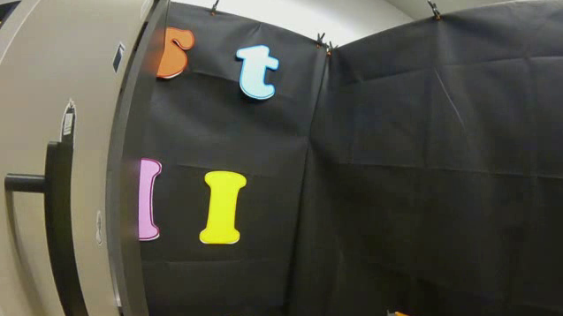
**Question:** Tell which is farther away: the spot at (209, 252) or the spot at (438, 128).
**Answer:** The spot at (209, 252).

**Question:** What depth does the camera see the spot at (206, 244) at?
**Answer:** 0.891 m.

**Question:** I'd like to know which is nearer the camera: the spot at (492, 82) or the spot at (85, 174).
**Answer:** The spot at (85, 174).

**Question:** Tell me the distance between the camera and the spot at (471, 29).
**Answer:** 0.564 m.

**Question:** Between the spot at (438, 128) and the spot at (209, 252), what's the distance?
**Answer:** 0.825 m.

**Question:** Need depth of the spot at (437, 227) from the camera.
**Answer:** 0.582 m.

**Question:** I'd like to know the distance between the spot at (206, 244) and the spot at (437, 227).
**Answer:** 0.713 m.

